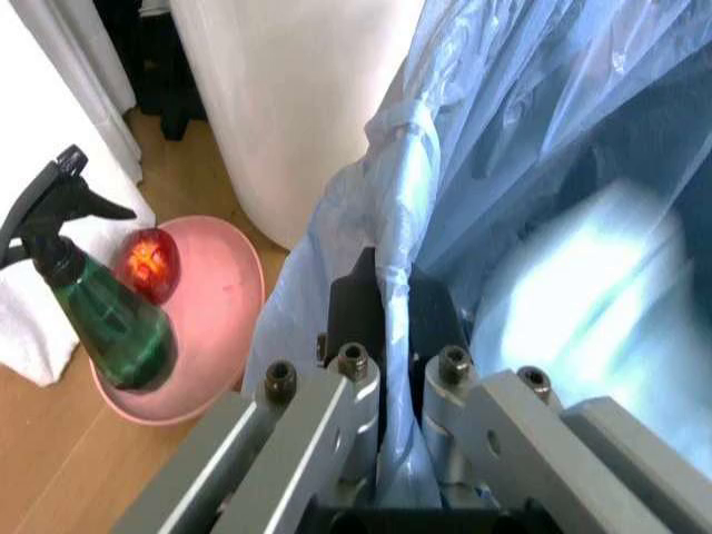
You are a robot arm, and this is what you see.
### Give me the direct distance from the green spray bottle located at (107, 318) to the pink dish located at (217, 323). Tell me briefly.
It's about 13.0 cm.

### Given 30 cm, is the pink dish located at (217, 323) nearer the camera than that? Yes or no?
no

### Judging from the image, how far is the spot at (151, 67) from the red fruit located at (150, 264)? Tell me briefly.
approx 31.1 cm

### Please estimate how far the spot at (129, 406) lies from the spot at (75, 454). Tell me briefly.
approx 7.0 cm

